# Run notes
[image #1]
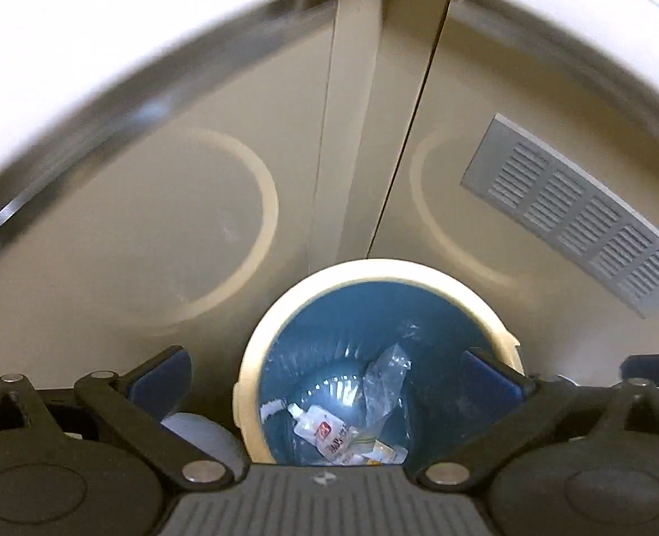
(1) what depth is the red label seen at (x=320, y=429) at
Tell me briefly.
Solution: The depth is 53.9 cm.
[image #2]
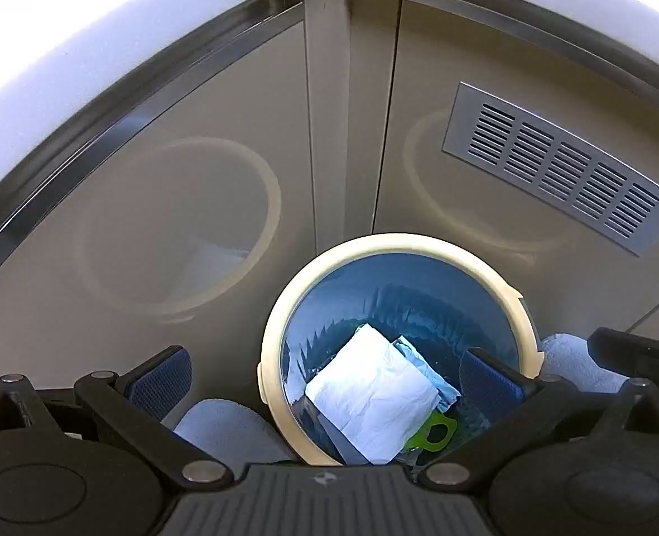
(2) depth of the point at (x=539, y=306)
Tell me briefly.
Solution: Looks like 47.0 cm.
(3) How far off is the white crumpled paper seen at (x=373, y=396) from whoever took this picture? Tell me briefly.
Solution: Around 55.7 cm.
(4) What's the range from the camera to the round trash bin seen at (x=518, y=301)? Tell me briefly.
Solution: 42.9 cm.
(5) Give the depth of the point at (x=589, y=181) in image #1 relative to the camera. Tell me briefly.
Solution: It's 26.9 cm away.
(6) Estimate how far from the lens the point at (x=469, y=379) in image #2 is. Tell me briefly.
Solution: The depth is 13.3 cm.
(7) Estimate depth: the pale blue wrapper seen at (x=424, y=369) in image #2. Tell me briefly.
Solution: The camera is 59.8 cm from the pale blue wrapper seen at (x=424, y=369) in image #2.
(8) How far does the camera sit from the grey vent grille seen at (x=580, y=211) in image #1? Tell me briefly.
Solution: I'd say 29.3 cm.
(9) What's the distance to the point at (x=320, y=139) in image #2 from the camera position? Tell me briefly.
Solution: Its depth is about 39.2 cm.
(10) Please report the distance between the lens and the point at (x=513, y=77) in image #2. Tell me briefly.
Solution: Maybe 28.6 cm.
